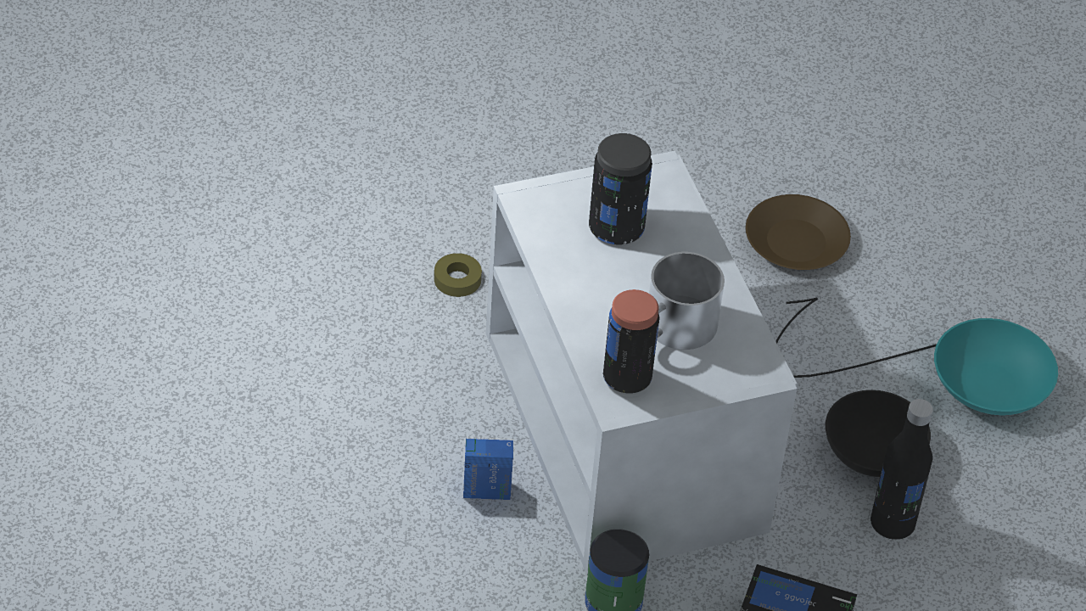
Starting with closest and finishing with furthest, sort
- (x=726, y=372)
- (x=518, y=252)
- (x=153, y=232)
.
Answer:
(x=726, y=372) < (x=518, y=252) < (x=153, y=232)

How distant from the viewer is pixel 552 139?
3884 mm

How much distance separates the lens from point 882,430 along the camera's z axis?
11.559 ft

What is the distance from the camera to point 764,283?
3707 mm

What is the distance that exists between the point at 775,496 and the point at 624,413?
0.305 m

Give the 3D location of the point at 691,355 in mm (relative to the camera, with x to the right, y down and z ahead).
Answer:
(185, 62, 3218)

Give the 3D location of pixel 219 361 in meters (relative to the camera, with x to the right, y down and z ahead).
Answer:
(-0.443, 0.076, 3.553)

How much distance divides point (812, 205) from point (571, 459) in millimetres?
608

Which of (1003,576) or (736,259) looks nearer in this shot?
(1003,576)

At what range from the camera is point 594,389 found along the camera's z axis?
10.406 ft

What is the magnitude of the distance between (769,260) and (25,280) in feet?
3.454

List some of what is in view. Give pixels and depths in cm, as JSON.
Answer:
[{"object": "bowl", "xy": [995, 366], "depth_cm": 361.6}]

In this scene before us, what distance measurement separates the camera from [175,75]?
393.7 centimetres

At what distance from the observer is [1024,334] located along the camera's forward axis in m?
3.615

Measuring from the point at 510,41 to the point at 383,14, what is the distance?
0.206 metres

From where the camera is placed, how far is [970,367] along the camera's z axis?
3611mm

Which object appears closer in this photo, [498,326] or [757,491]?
[757,491]

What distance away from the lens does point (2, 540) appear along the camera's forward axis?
3328 mm
